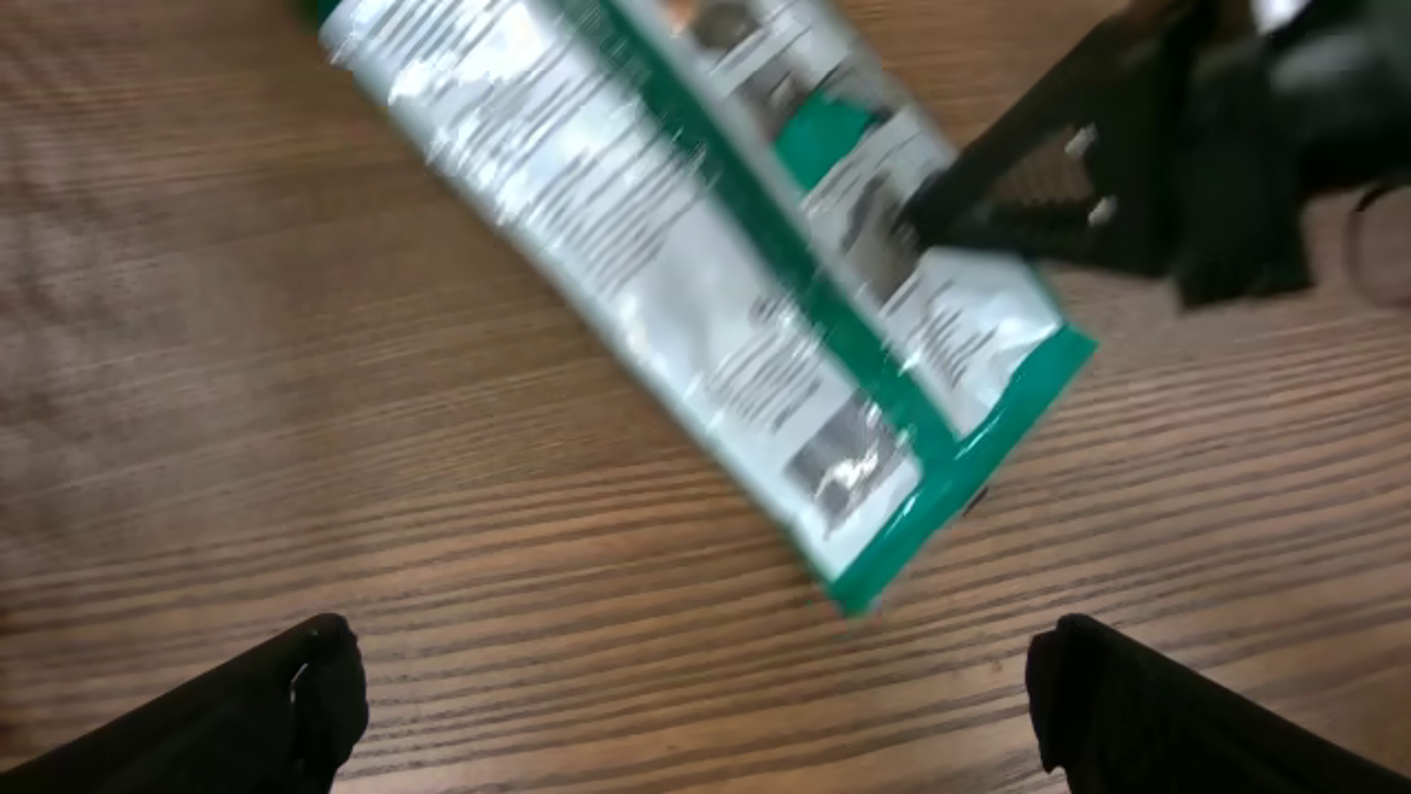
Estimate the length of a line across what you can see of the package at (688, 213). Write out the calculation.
Real span ~ 14.1 cm
Opposite edges: (582, 313), (865, 50)
Apparent span = sqrt((865 - 582)**2 + (313 - 50)**2) = 386 px
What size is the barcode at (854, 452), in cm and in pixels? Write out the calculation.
Real span ~ 3.7 cm
Opposite edges: (812, 495), (885, 422)
Apparent span = sqrt((885 - 812)**2 + (495 - 422)**2) = 103 px
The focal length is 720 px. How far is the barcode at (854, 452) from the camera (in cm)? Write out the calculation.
Depth = focal length * real span / apparent span = 720 * 3.7 / 103 = 25.9 cm
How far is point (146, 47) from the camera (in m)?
0.241
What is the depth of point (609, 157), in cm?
23.3
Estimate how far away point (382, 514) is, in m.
0.243
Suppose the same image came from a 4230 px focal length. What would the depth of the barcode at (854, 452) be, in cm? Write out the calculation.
Depth = focal length * real span / apparent span = 4230 * 3.7 / 103 = 152.0 cm
